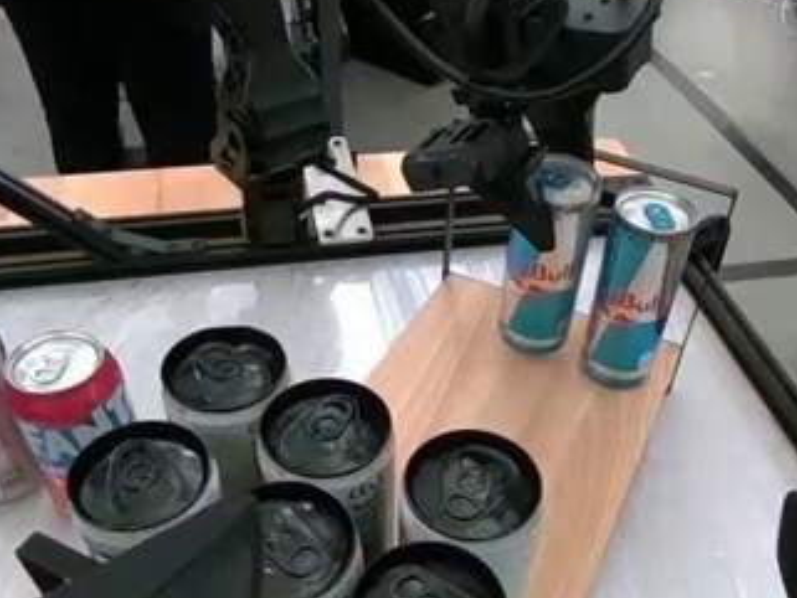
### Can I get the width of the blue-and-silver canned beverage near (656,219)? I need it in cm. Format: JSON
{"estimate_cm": 5}

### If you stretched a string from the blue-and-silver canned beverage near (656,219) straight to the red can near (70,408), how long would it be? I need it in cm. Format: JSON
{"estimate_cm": 36}

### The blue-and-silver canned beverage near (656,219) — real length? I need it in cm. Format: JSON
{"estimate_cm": 14}

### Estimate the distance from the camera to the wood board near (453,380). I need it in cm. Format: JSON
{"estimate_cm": 58}

